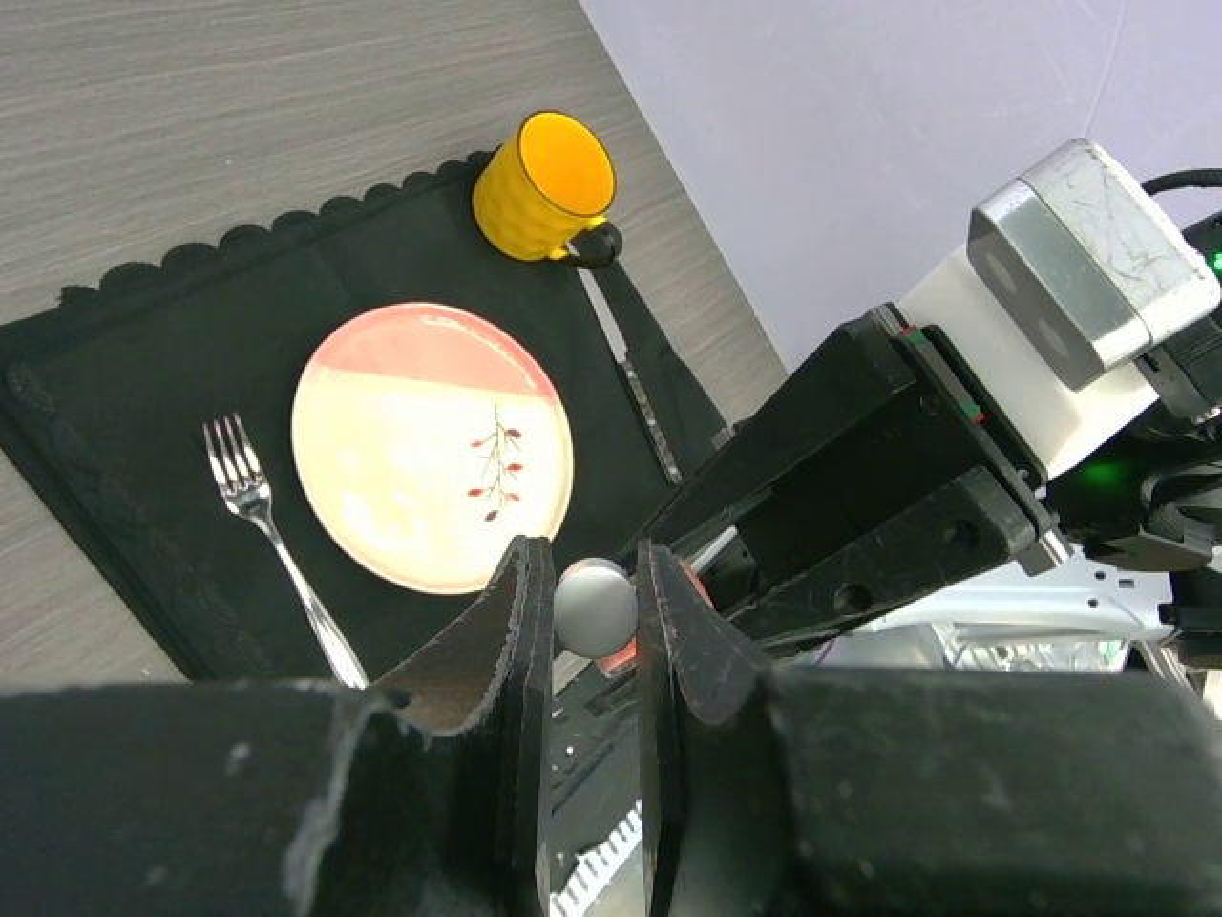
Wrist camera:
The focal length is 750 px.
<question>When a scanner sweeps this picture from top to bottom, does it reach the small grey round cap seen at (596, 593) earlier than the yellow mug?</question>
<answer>No.</answer>
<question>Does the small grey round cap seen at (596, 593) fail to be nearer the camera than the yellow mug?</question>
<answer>No.</answer>
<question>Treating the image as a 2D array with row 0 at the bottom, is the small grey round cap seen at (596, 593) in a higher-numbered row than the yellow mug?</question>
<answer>No.</answer>
